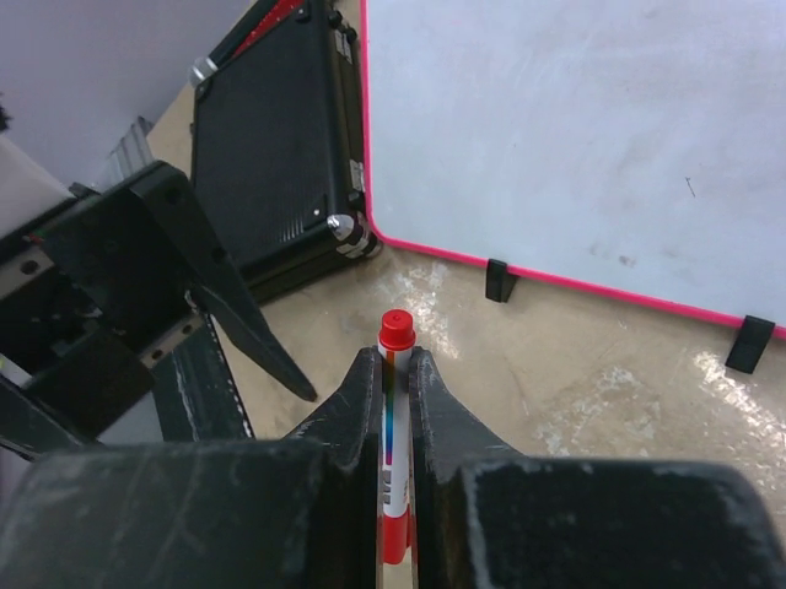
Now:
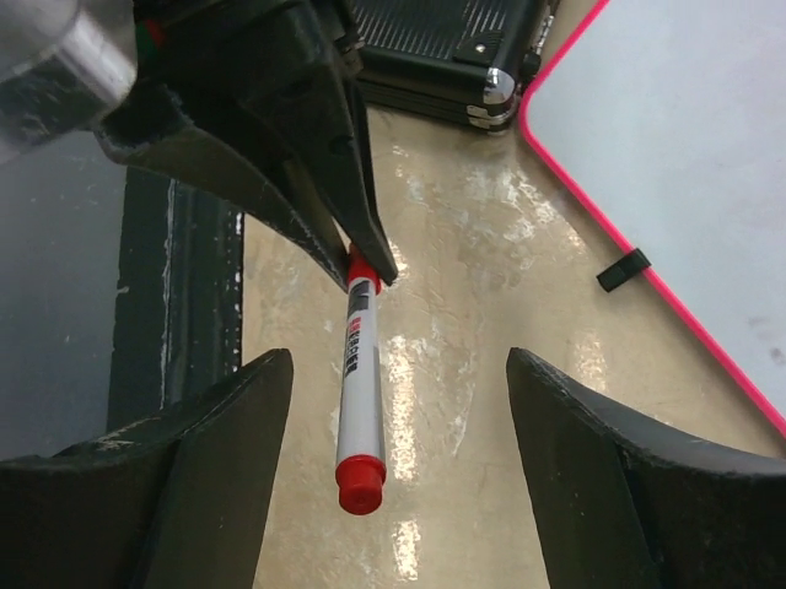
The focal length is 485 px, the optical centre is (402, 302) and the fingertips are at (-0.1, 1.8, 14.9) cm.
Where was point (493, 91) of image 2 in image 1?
[340, 230]
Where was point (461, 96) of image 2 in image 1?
[326, 246]
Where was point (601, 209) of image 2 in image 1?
[455, 252]
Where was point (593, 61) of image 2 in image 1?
[389, 172]
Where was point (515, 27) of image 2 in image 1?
[331, 186]
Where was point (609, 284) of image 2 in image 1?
[495, 295]
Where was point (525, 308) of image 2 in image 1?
[461, 353]
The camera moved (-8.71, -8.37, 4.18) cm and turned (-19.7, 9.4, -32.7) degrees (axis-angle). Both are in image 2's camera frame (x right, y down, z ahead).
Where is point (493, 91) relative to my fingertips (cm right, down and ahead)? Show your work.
Same point in image 1: (340, 230)
Lens distortion: small
With the camera's turn undone = (340, 230) rotated by (19.7, -9.4, 32.7) degrees = (356, -5)
Disparity in x = 356 - 493 = -137 px
Pixels from centre = 356 - 402 = -46 px
Depth = (focal length * move right - pixels from centre * move ahead) / disparity = (485 * (-8.71) - (-46) * 4.18) / (-137) = (-4224.35 - (-192.28)) / (-137) = -4032.07 / (-137) = 29.4 cm
Right of the camera = (x - centre x) * depth / focal length = (493 - 402) * 29.4 / 485 = 5.5 cm
Down from the camera = (y - centre y) * depth / focal length = (91 - 302) * 29.4 / 485 = -12.8 cm
Offset = (right, down, depth) - fingertips = (5.5, -12.8, 29.4) - (-0.1, 1.8, 14.9) = (5.6, -14.6, 14.5) cm
Would closing now pinch that exact spot? no
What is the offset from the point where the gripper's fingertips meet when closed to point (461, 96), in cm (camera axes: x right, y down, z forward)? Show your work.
Same point in image 1: (326, 246)
Lens distortion: small
With the camera's turn undone = (326, 246) rotated by (19.7, -9.4, 32.7) degrees = (332, 2)
Disparity in x = 332 - 461 = -129 px
Pixels from centre = 332 - 402 = -70 px
Depth = (focal length * move right - pixels from centre * move ahead) / disparity = (485 * (-8.71) - (-70) * 4.18) / (-129) = (-4224.35 - (-292.6)) / (-129) = -3931.75 / (-129) = 30.5 cm
Right of the camera = (x - centre x) * depth / focal length = (461 - 402) * 30.5 / 485 = 3.7 cm
Down from the camera = (y - centre y) * depth / focal length = (96 - 302) * 30.5 / 485 = -13.0 cm
Offset = (right, down, depth) - fingertips = (3.7, -13.0, 30.5) - (-0.1, 1.8, 14.9) = (3.8, -14.8, 15.6) cm
Would closing now pinch that exact spot? no
